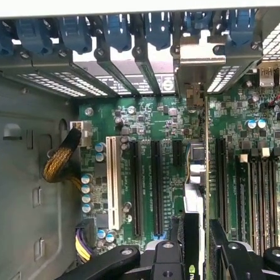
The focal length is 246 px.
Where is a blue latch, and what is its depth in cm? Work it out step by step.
Position in the image: (114, 34)
Edges: (104, 35), (129, 31)
Size in the image = √((129 - 104)² + (35 - 31)²) = 25 px
Real size ≈ 1.2 cm
Distance = focal length × real size / size in the image = 246 × 1.2 / 25 = 11.8 cm
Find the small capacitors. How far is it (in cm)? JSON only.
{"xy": [88, 190], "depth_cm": 23.0}
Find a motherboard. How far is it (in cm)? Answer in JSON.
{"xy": [163, 120], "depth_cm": 23.8}
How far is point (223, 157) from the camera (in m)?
0.23
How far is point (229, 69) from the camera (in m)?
0.15
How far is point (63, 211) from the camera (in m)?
0.22
